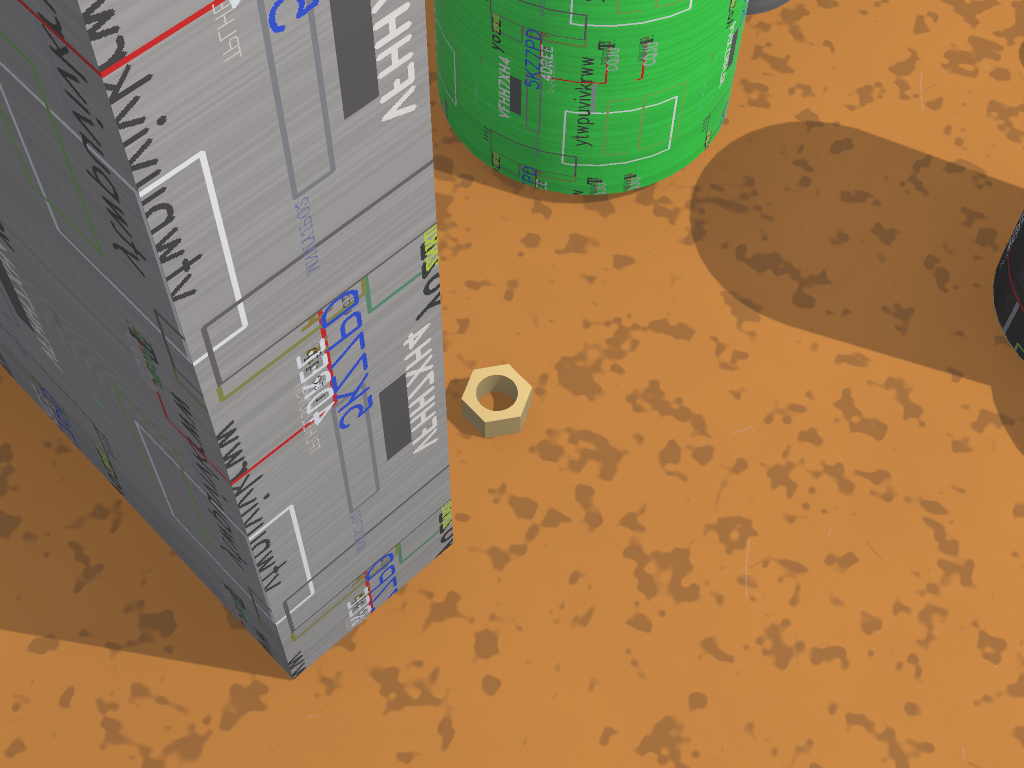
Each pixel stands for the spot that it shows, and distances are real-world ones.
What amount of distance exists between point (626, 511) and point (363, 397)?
11.4 centimetres

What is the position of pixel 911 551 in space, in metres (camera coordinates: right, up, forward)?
(0.099, -0.042, 0.382)

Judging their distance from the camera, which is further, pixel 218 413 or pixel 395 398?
pixel 395 398

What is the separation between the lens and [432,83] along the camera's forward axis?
0.460m

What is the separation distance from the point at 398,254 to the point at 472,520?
5.20 inches

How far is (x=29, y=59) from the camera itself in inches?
8.03

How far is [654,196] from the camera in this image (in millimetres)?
439

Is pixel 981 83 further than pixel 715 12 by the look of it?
Yes

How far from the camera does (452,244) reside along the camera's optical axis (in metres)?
0.429

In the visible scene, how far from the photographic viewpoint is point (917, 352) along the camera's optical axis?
0.412 meters

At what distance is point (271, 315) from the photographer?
0.249 m

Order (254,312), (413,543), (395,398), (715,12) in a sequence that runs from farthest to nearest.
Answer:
(715,12)
(413,543)
(395,398)
(254,312)

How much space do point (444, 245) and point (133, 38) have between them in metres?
0.246

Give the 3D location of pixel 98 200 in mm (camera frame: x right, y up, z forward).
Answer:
(-60, 27, 223)

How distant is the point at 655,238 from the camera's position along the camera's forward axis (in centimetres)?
43.1

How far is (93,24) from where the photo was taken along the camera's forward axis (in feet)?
0.585

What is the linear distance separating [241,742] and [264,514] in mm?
85

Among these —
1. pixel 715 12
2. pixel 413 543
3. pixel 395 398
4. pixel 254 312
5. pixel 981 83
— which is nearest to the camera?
pixel 254 312

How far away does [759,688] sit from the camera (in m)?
0.363

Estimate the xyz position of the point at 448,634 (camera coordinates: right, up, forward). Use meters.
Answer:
(-0.015, -0.060, 0.369)

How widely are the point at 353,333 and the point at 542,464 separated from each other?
0.129m

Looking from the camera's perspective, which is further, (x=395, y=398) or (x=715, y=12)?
(x=715, y=12)

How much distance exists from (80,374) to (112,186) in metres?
0.120
